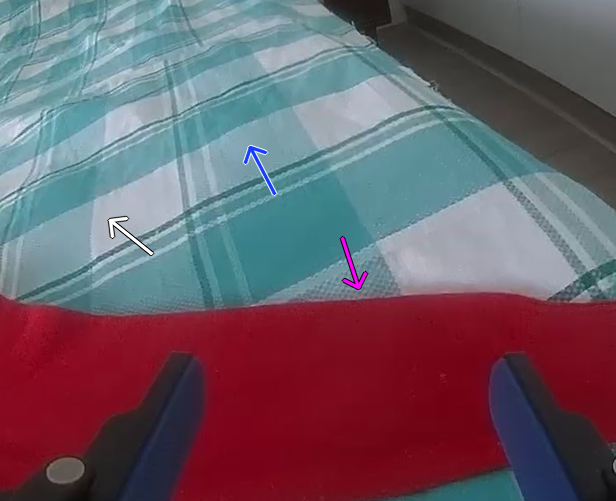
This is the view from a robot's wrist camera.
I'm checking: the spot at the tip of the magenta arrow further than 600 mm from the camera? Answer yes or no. no
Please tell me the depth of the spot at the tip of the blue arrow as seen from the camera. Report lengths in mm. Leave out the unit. 389
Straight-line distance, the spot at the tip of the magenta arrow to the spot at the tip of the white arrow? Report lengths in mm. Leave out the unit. 212
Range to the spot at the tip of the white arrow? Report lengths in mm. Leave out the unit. 385
